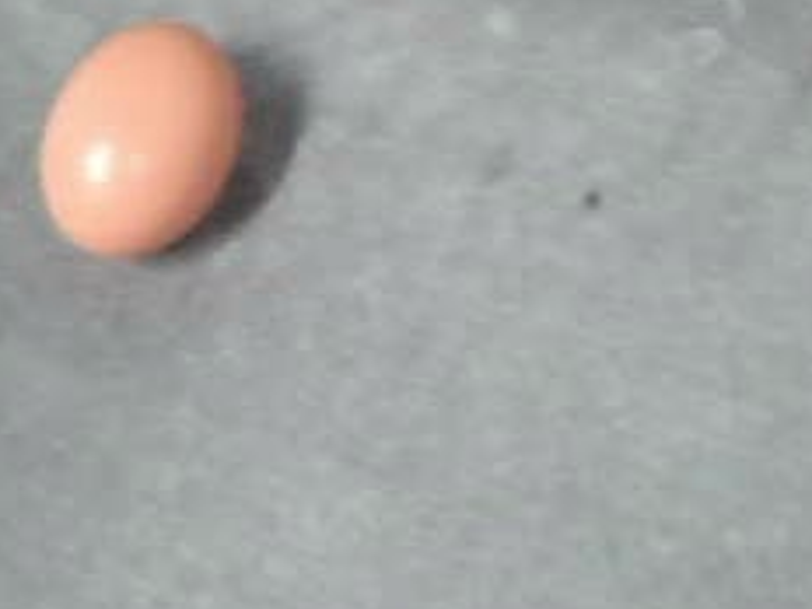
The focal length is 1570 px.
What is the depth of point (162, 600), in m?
0.346
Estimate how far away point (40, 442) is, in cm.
36.8
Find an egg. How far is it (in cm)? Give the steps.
Pixel: (145, 120)
Edges: (86, 250), (197, 28)
Span in pixels = √((197 − 86)² + (250 − 28)²) = 248 px
Physical span ≈ 5.8 cm
Distance = focal length × physical span ÷ span in pixels = 1570 × 5.8 ÷ 248 = 36.7 cm
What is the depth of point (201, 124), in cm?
35.5
